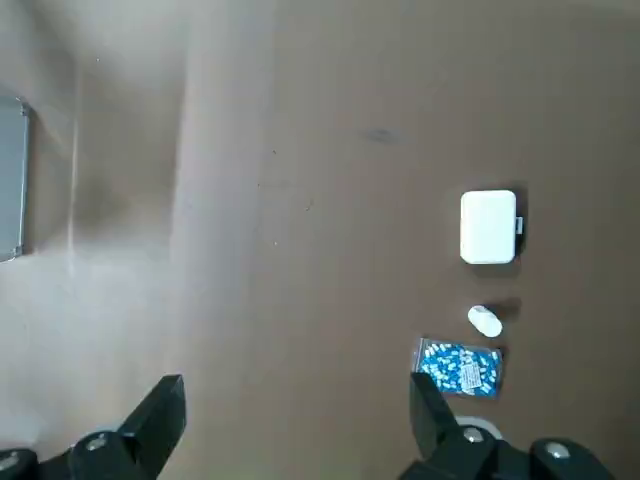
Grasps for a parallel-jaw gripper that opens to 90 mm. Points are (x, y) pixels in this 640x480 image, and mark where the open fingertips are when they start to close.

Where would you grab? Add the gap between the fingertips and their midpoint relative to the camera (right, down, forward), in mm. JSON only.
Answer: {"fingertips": [[472, 331], [496, 307]], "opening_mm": 52, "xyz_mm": [249, 120, 590]}

